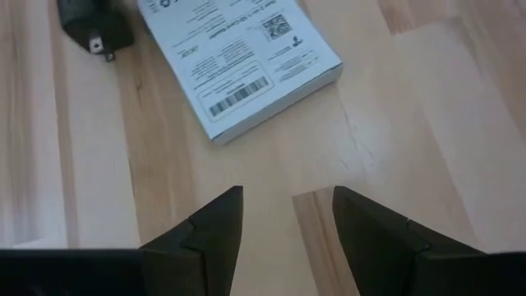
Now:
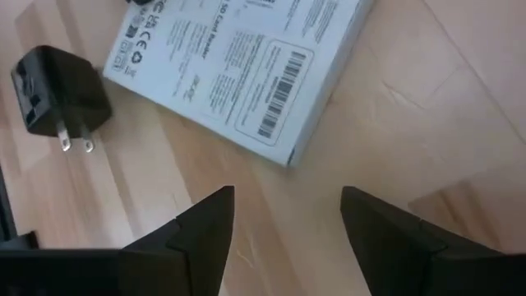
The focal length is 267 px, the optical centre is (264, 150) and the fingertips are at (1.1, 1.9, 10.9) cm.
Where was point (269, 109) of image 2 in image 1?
[226, 100]
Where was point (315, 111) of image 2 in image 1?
[251, 120]
